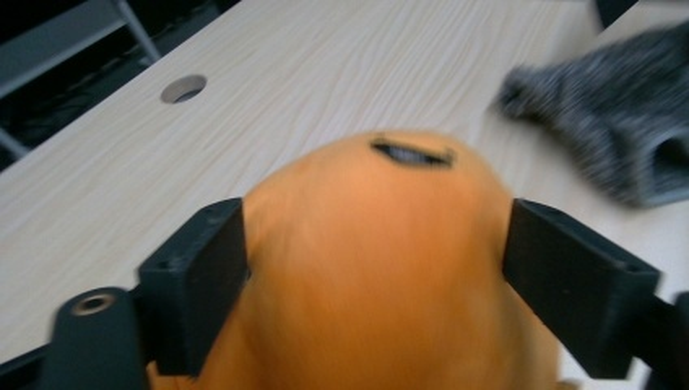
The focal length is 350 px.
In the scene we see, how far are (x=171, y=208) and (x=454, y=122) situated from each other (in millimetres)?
218

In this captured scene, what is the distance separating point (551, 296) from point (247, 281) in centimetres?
7.8

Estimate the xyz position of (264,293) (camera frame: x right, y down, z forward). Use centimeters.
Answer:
(-2.2, 2.8, 9.8)

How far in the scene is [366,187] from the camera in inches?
4.58

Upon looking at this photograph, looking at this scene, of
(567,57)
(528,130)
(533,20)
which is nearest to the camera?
(528,130)

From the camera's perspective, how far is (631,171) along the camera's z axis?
0.603 feet

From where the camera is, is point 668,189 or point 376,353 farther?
point 668,189

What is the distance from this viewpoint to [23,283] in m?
0.239

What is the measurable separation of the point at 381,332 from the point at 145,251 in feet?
0.668

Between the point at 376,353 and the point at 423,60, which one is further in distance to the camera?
the point at 423,60

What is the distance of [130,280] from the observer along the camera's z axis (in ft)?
0.735

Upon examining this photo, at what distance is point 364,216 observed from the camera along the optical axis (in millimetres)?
107

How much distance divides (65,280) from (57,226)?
2.26 inches

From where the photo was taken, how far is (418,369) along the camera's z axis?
0.093 m

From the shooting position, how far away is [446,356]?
0.309ft

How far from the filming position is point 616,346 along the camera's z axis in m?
0.066

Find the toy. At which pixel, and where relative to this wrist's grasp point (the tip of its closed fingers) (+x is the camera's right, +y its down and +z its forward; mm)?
(381, 277), offset (0, 16, -14)

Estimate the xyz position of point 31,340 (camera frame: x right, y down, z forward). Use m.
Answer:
(-0.187, 0.088, 0.210)
